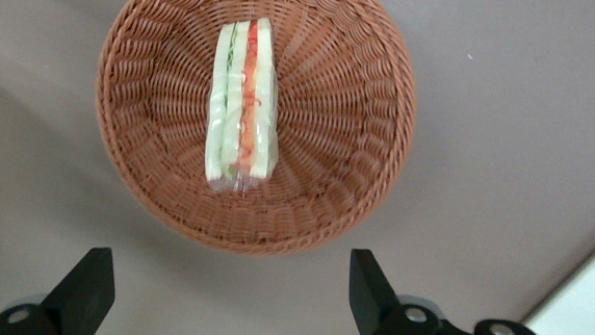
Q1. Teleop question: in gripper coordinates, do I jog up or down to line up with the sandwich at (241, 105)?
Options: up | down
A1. up

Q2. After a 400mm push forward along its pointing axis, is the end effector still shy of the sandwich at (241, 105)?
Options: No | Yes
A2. No

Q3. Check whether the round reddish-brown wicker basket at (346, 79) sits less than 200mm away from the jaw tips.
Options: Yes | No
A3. No

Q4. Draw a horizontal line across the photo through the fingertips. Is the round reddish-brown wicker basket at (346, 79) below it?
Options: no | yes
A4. no

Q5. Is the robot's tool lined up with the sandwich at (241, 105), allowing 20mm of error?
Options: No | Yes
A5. No

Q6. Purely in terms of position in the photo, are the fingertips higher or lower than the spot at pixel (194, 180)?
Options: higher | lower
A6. lower

